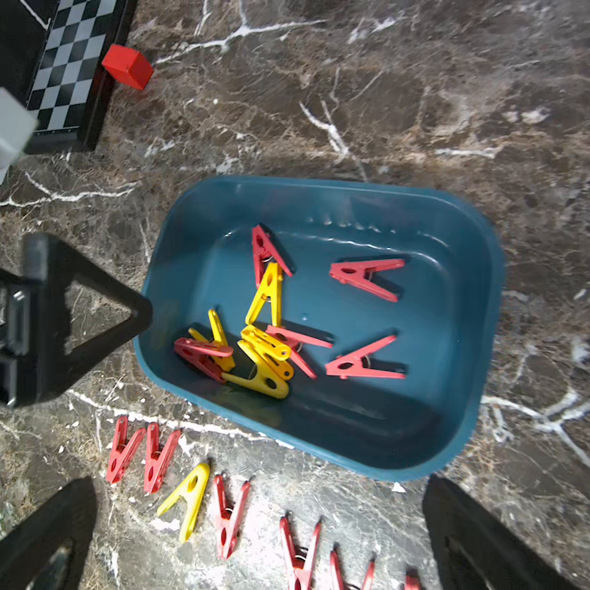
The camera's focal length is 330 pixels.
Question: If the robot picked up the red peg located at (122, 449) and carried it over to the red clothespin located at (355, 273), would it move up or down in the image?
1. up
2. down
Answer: 1. up

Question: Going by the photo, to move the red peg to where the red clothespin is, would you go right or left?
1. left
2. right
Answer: 2. right

